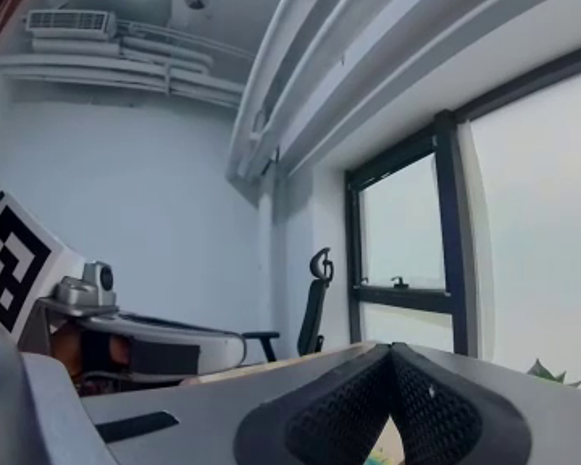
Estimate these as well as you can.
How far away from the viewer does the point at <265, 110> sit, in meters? Somewhere near 2.478 m.
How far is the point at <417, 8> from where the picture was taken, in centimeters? About 63.6 cm.
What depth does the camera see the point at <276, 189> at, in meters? Close to 2.387 m.
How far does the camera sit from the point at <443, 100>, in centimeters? Looks like 83.9 cm.
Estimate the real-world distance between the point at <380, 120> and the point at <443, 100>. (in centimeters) 32.2 cm
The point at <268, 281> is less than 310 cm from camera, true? Yes.
